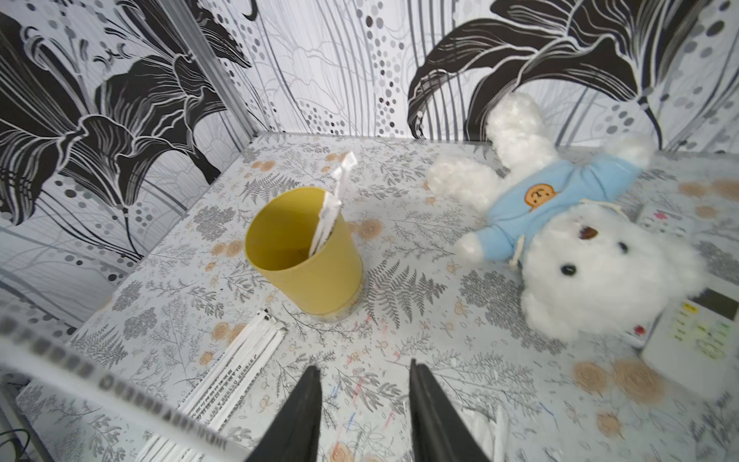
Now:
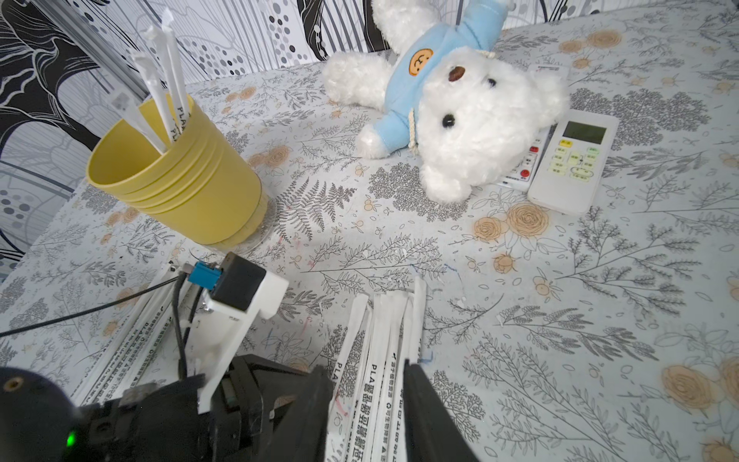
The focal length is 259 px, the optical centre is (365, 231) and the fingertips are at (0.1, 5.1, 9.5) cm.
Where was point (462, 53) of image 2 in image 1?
[593, 212]
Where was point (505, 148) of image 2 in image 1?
[630, 314]
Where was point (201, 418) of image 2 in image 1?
out of view
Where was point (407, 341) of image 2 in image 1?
out of view
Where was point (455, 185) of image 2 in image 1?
[562, 325]
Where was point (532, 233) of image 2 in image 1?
[644, 398]
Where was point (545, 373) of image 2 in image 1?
out of view
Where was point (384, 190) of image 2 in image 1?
[476, 297]
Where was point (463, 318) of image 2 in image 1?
out of view
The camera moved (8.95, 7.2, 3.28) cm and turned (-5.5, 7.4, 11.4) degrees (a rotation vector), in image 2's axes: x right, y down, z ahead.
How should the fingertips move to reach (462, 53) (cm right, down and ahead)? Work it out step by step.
Match in image 1: (593, 212)
Lens distortion: small, but non-square pixels can throw off triangulation
Estimated depth ≈ 24.0 cm
Right of the camera ≈ 8.9 cm
Down from the camera ≈ -15.3 cm
From the fingertips = (right, down, depth) - fingertips = (8.9, -15.3, 24.0) - (0.1, 5.1, 9.5) = (8.8, -20.4, 14.5) cm
If I closed now, would that point be between the fingertips? no
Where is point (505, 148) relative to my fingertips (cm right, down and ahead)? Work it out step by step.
Match in image 1: (630, 314)
Lens distortion: small, but non-square pixels can throw off triangulation
Estimated depth ≈ 23.7 cm
Right of the camera ≈ 12.8 cm
Down from the camera ≈ -7.1 cm
From the fingertips = (right, down, depth) - fingertips = (12.8, -7.1, 23.7) - (0.1, 5.1, 9.5) = (12.7, -12.2, 14.2) cm
If I closed now, would that point be between the fingertips? no
